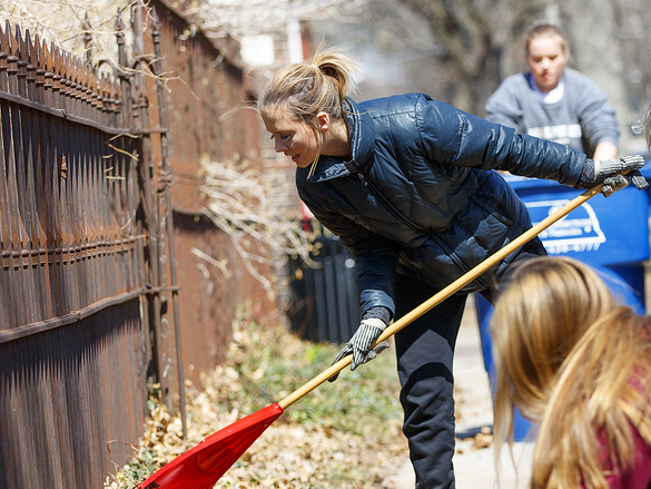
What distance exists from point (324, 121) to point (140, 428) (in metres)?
2.07

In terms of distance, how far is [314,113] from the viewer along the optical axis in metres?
3.70

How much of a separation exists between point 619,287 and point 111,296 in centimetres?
260

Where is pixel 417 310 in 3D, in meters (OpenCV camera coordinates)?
(0.32, 0.23, 3.90)

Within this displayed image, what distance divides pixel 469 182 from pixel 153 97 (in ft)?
7.33

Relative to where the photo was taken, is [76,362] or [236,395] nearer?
[76,362]

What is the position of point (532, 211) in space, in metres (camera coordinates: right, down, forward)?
(1.07, -0.17, 5.74)

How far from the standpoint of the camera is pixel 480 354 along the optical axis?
400 inches

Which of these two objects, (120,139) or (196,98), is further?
(196,98)

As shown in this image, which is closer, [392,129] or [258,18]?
[392,129]

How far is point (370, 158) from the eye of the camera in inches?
149

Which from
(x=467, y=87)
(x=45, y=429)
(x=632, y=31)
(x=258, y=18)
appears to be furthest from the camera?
(x=632, y=31)

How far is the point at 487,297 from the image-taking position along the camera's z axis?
433cm

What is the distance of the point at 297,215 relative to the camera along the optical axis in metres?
9.25

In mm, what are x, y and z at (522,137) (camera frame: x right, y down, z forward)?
(684, -372, 3843)

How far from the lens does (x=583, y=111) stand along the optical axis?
6.01m

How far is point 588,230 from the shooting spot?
5.80 metres

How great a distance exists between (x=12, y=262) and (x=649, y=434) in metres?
2.03

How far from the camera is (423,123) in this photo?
3.72 meters

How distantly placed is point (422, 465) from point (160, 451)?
1420mm

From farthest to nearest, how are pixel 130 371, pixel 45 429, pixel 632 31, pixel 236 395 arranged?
1. pixel 632 31
2. pixel 236 395
3. pixel 130 371
4. pixel 45 429

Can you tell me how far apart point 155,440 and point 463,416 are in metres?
2.56

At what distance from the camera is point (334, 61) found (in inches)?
152
